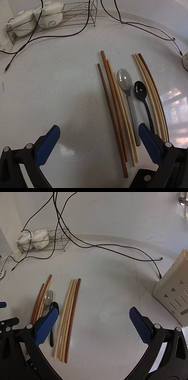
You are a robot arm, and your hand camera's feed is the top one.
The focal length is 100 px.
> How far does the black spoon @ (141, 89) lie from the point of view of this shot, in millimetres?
183 millimetres
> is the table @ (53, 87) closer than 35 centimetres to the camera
Yep
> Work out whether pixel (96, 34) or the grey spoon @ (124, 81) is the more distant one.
Pixel (96, 34)
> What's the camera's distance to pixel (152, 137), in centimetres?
7.0 centimetres
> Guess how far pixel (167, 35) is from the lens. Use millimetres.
324 millimetres
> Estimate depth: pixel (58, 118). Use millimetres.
163 millimetres
